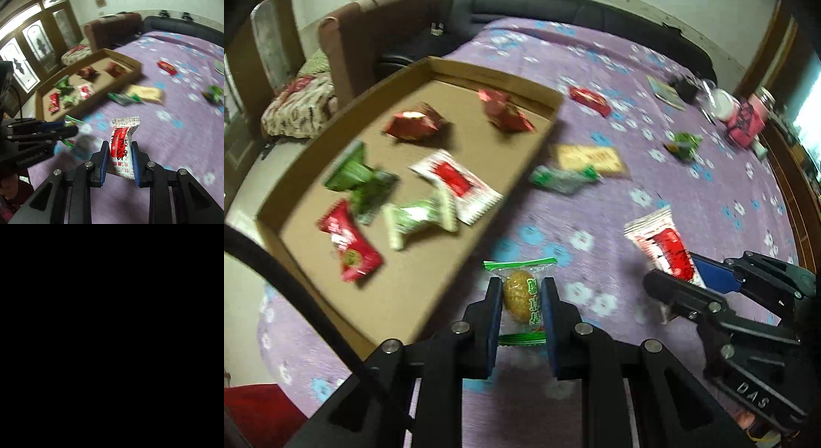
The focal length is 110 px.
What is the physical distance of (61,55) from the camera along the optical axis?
8.091 feet

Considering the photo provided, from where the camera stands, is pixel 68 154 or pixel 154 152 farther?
pixel 68 154

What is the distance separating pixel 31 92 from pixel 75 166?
3.12 metres

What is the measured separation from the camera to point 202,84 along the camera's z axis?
0.633 ft

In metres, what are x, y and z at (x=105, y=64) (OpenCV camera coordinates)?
(-0.024, -0.164, 0.340)

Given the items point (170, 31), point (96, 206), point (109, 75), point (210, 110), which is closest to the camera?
point (96, 206)

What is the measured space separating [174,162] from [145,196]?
0.221 feet

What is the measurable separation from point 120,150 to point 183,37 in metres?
0.59

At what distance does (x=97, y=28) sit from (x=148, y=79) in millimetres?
1181

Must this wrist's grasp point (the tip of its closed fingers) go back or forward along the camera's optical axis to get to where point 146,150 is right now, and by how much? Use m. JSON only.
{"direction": "forward", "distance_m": 0.025}

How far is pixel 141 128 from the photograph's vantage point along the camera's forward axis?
7.03 inches

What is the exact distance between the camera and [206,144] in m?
0.12

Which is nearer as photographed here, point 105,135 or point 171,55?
point 105,135

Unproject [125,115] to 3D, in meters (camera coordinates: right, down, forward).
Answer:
(0.026, 0.008, 0.203)

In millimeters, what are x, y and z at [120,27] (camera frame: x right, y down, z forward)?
(87, -1169, 1116)

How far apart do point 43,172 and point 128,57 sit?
354mm

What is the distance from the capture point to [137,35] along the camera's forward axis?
3.978 feet

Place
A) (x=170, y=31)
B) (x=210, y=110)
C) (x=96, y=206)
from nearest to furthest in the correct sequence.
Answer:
(x=96, y=206) → (x=210, y=110) → (x=170, y=31)

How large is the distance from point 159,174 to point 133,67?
0.903 feet

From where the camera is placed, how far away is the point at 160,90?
8.19 inches

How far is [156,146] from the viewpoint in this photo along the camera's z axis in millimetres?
153

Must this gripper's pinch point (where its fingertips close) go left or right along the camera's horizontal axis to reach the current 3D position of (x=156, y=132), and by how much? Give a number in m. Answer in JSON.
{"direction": "right", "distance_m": 0.064}

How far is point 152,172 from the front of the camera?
0.206 ft

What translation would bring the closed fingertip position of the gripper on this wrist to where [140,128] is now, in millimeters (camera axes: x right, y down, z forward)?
(40, -13, 51)

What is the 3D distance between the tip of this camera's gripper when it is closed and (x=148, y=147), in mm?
56

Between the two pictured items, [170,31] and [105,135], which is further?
[170,31]

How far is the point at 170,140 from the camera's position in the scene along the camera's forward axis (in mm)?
150
